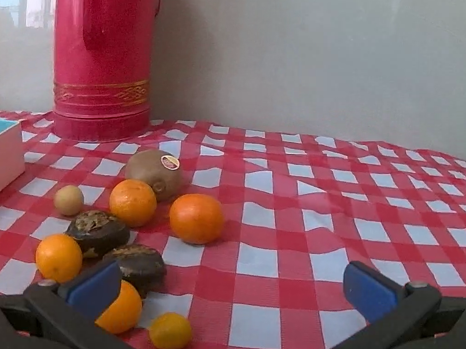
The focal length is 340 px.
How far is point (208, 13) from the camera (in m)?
0.489
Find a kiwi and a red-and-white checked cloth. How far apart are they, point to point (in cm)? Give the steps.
Kiwi: pixel (156, 168), depth ≈ 29.1 cm
Red-and-white checked cloth: pixel (307, 203), depth ≈ 32.5 cm
Gap in the image plane ≈ 14.1 cm
Depth gap = 32.5 - 29.1 = 3.4 cm
Straight-line distance = sqrt(gap in the image plane^2 + depth gap^2) = sqrt(14.1^2 + 3.4^2) = 14.5 cm
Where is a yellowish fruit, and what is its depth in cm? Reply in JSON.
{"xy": [171, 332], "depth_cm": 16.0}
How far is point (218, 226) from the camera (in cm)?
24.8
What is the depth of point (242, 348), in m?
0.173
